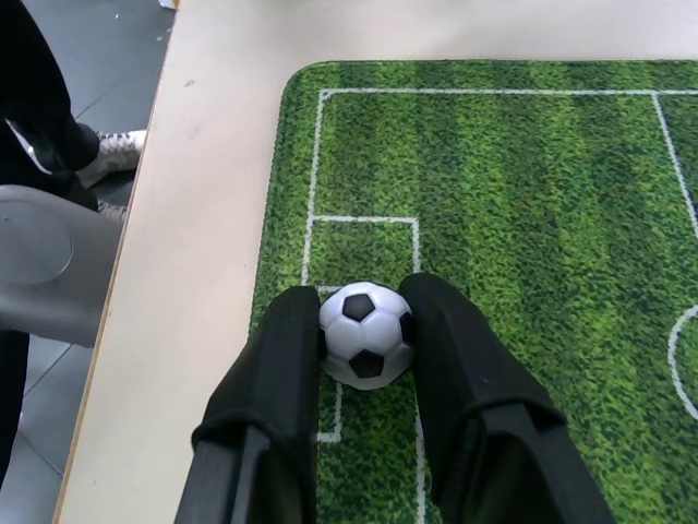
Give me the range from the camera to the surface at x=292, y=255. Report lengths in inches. 4.6 inches
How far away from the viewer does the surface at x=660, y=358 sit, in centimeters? 10.0 centimeters
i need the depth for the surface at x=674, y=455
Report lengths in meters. 0.092 meters
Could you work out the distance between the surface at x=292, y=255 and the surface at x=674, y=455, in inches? 3.9 inches
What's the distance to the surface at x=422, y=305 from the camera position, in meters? 0.082 meters
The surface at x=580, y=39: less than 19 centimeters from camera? Yes
